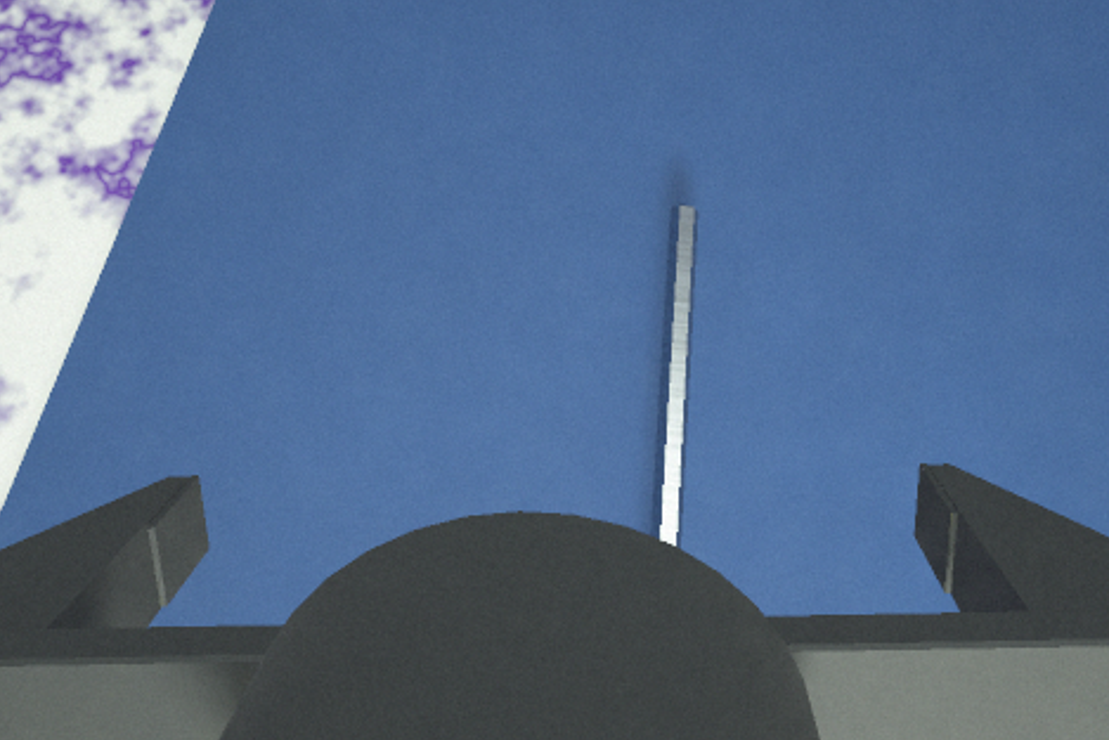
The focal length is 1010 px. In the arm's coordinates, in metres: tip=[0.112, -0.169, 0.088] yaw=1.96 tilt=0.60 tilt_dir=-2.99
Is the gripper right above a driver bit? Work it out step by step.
Driver bit: at (675, 377)
Going straight down, the gripper lands at: (531, 532)
Gap right in the image ≈ 0.031 m
Gap up in the image ≈ 0.034 m
Image right, in the arm's axes = (cos(yaw), sin(yaw)) = (cos(1.96), sin(1.96)) = (-0.379, 0.925)
Image up, in the arm's axes = (-sin(yaw), cos(yaw)) = (-0.925, -0.379)
Move = gap right × image right + gap up × image up = 0.031 × (-0.379, 0.925) + 0.034 × (-0.925, -0.379) = (-0.043, 0.016) m
New position = tip + move = (0.112, -0.169) + (-0.043, 0.016) = (0.069, -0.153) m
Distance to move = √((-0.043)² + 0.016²) = 0.046 m
Lined up (within 0.02 m)? 0.046 ≥ 0.02, so no
